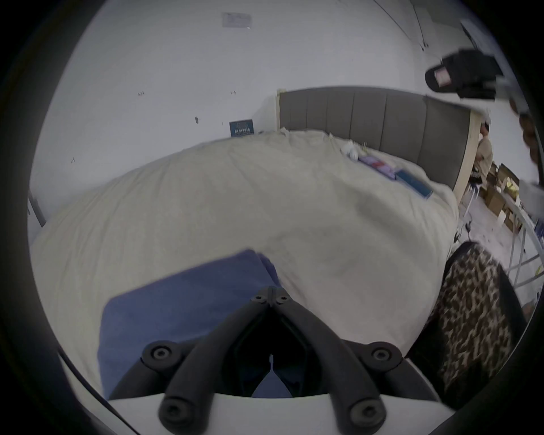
Point (265, 99): less than 45 centimeters from camera? True or false?
Answer: false
Need the closer of point (167, 186) and point (350, 197) to the camera.
Answer: Point (350, 197), I think.
In this picture, how far from the camera is point (269, 291)?
Answer: That's 9.9 centimeters.
